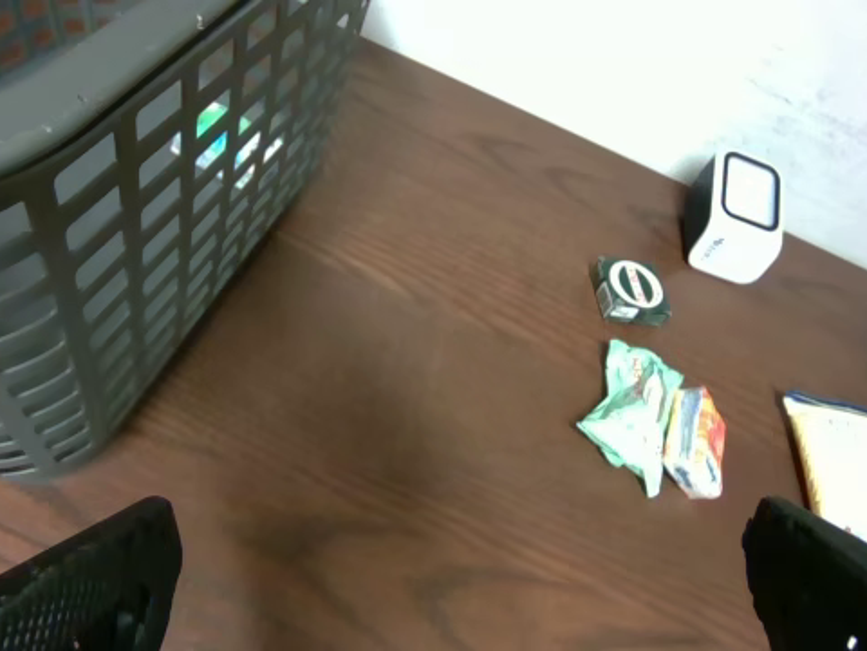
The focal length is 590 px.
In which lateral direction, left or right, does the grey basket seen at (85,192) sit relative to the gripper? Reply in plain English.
To bring the tool in line with the grey basket seen at (85,192), nudge it left.
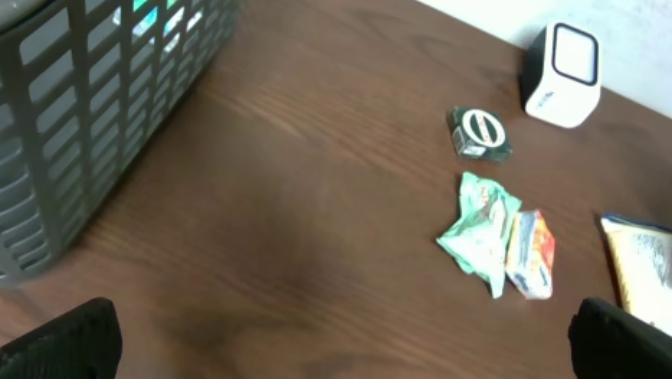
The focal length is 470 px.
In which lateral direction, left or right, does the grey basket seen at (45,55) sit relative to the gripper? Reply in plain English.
To bring the tool in line with the grey basket seen at (45,55), nudge it left.
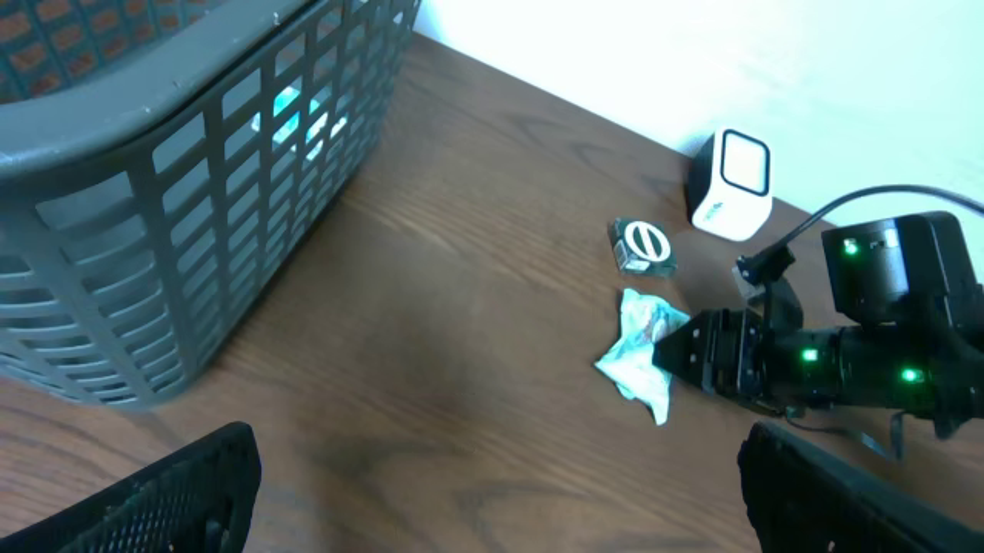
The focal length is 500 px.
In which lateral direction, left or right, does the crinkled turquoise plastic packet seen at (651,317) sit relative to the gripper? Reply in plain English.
To bring the tool in line with the crinkled turquoise plastic packet seen at (651,317), nudge it right.
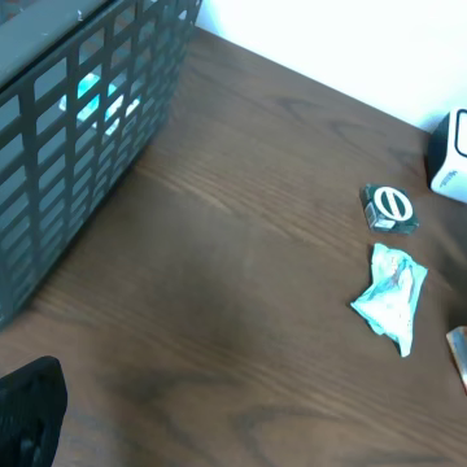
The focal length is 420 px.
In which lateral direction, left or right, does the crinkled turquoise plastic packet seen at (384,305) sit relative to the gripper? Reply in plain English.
To bring the tool in line with the crinkled turquoise plastic packet seen at (384,305), nudge it right.
